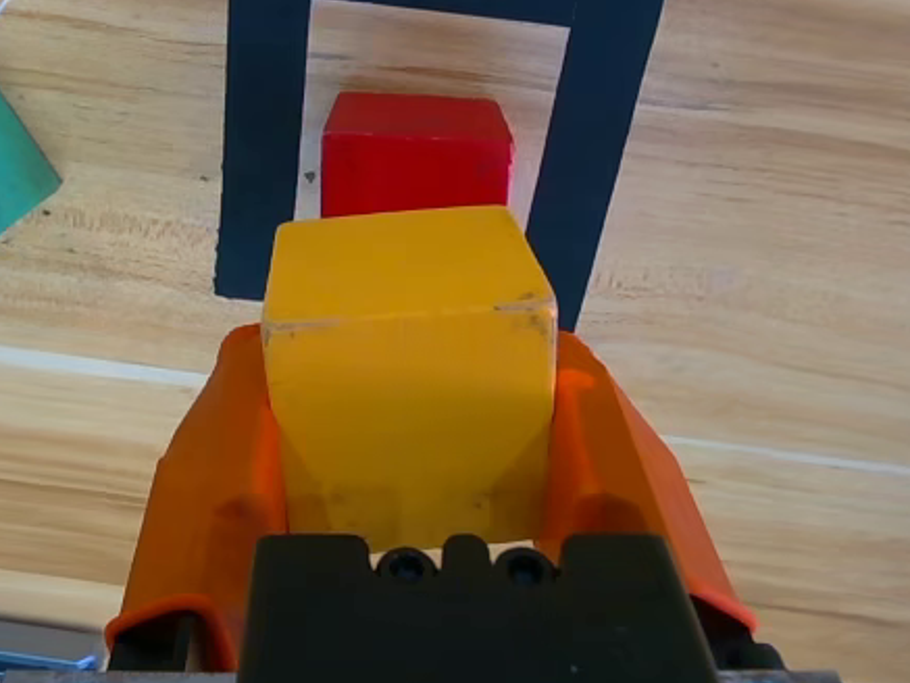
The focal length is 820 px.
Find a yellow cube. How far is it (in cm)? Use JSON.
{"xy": [407, 323], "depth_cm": 10.9}
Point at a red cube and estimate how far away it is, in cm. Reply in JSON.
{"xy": [398, 153], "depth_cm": 16.9}
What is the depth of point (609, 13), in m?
0.192
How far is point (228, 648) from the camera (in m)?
0.089
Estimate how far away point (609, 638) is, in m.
0.071
